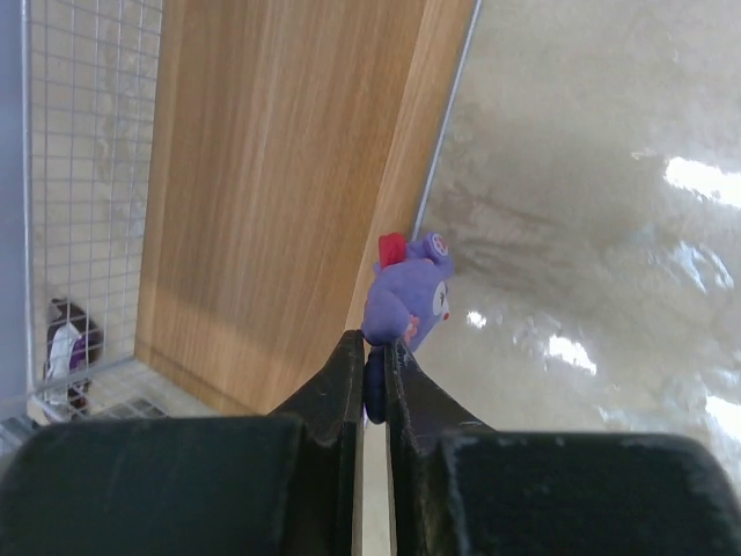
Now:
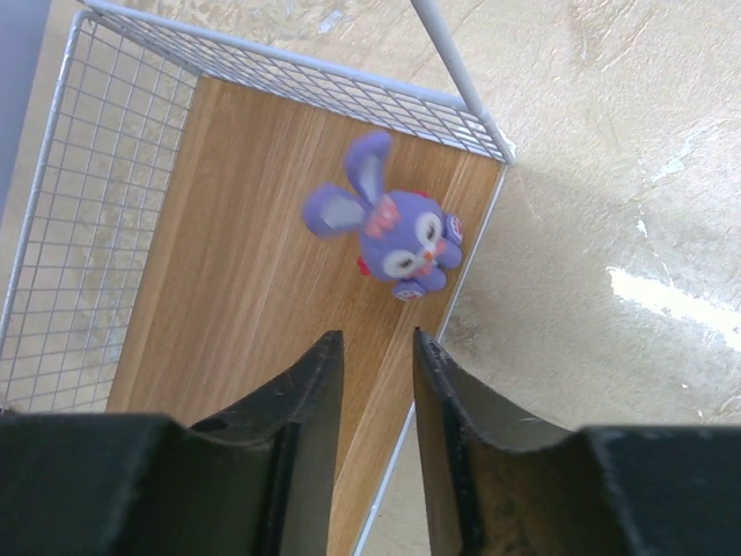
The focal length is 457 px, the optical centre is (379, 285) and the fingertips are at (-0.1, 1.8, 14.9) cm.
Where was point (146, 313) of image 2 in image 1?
[160, 184]
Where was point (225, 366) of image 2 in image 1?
[236, 221]
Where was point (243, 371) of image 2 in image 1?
[253, 222]
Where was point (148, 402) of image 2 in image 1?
[174, 272]
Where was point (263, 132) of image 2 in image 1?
out of view
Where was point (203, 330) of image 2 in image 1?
[212, 189]
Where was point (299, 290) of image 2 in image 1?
[294, 130]
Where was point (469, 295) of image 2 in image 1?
[462, 112]
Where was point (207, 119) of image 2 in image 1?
out of view
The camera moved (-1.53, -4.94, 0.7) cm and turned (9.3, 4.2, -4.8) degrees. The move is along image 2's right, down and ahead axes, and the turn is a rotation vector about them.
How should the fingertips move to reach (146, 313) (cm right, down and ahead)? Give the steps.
Same point in image 1: (160, 184)
Lens distortion: small
With the camera's turn undone = (160, 184) rotated by (-9.3, -4.2, 4.8) degrees = (130, 238)
Parallax in y = 238 - 313 = -75 px
Pixels from centre = 238 - 285 = -47 px
Depth = (focal length * move down - pixels from centre * move ahead) / parallax = (457 * (-4.94) - (-47) * 0.7) / (-75) = (-2257.58 - (-32.9)) / (-75) = -2224.68 / (-75) = 29.7 cm
Right of the camera ≈ -15.3 cm
Down from the camera ≈ 1.8 cm
Offset = (right, down, depth) - fingertips = (-15.3, 1.8, 29.7) - (-0.1, 1.8, 14.9) = (-15.2, 0.0, 14.8) cm
If I closed now, would that point be between the fingertips? no
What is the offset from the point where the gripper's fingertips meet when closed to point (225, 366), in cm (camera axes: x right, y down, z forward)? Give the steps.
Same point in image 1: (236, 221)
Lens distortion: small
With the camera's turn undone = (236, 221) rotated by (-9.3, -4.2, 4.8) degrees = (203, 282)
Parallax in y = 282 - 366 = -84 px
Pixels from centre = 282 - 285 = -3 px
Depth = (focal length * move down - pixels from centre * move ahead) / parallax = (457 * (-4.94) - (-3) * 0.7) / (-84) = (-2257.58 - (-2.1)) / (-84) = -2255.48 / (-84) = 26.9 cm
Right of the camera = (x - centre x) * depth / focal length = (225 - 379) * 26.9 / 457 = -9.1 cm
Down from the camera = (y - centre y) * depth / focal length = (366 - 285) * 26.9 / 457 = 4.8 cm
Offset = (right, down, depth) - fingertips = (-9.1, 4.8, 26.9) - (-0.1, 1.8, 14.9) = (-9.0, 3.0, 12.0) cm
If I closed now, would that point be between the fingertips? no
